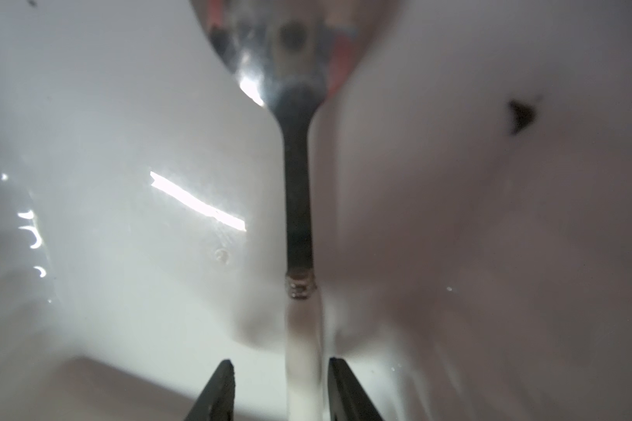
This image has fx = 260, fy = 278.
<question>How far left or right of the fingertips is the white handle at pixel (310, 420)? Give it in centimetres. Return JSON. Positive means right.</question>
<answer>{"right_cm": 1}</answer>
